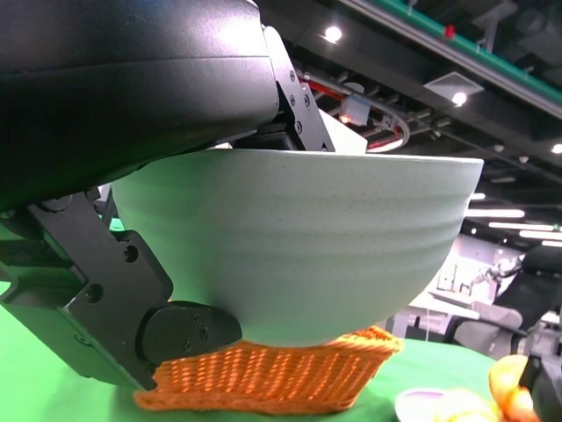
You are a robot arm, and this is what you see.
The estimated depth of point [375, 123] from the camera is 558.4 cm.
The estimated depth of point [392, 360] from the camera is 59.3 cm.
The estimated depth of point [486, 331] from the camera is 170.6 cm.
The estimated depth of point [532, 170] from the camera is 522.1 cm.
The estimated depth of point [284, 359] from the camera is 31.5 cm.
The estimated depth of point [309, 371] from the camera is 32.8 cm.
